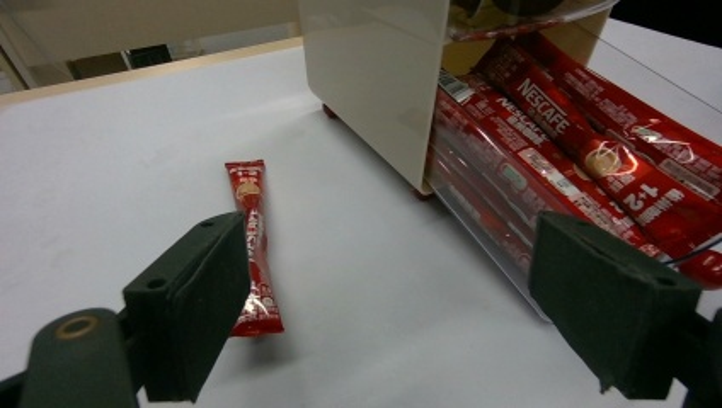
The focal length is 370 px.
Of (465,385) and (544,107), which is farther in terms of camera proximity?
(544,107)

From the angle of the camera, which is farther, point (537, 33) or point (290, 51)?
point (290, 51)

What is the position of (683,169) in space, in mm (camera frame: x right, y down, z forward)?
(151, -17, 172)

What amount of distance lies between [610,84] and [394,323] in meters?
0.173

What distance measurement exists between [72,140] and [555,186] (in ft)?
1.132

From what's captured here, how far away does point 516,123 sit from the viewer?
203 millimetres

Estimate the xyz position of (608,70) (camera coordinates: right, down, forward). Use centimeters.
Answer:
(15.0, -8.1, 22.2)

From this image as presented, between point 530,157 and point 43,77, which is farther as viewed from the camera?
point 43,77

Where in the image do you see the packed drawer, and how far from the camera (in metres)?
[588, 160], 0.179 metres

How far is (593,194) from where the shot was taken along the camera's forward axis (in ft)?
0.578

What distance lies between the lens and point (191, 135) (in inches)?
11.63

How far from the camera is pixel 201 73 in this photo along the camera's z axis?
383 mm

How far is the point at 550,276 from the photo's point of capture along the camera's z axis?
0.090 metres

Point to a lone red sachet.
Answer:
[254,247]

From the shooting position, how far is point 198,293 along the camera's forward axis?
2.81 inches

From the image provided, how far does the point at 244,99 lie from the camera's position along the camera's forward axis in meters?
0.340

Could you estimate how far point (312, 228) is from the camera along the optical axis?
219mm

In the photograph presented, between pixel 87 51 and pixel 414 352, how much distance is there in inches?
77.98

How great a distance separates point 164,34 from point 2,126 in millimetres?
1640
